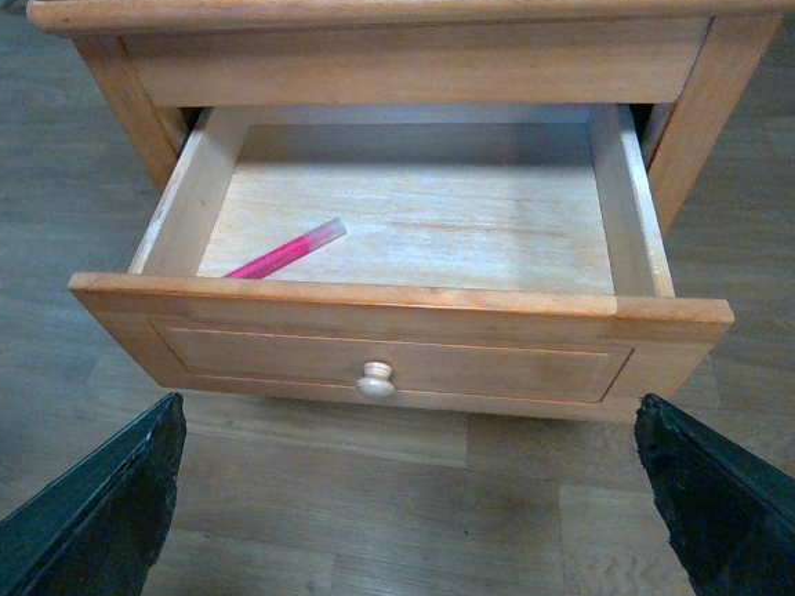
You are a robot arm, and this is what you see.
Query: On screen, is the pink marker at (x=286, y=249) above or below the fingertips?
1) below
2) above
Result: 2
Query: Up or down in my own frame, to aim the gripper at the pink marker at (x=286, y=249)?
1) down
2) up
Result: 1
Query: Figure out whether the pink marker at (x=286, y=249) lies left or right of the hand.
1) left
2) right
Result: 1
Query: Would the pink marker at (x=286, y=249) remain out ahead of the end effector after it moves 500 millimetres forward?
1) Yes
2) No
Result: 2
